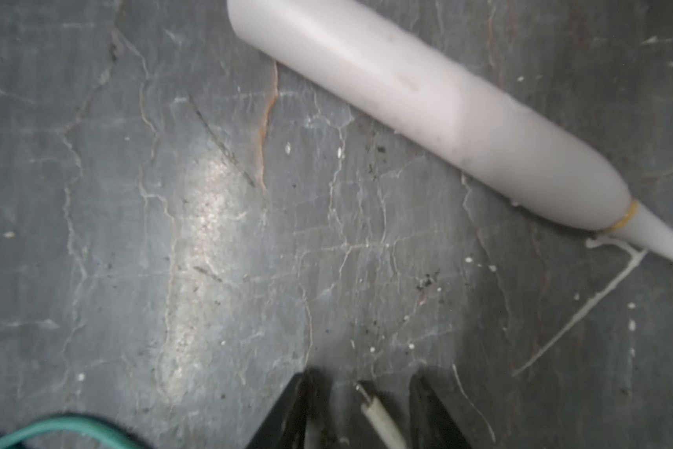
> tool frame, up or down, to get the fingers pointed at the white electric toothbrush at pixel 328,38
up
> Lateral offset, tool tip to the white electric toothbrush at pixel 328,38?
left 10 millimetres
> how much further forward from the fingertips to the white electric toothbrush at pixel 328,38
24 millimetres
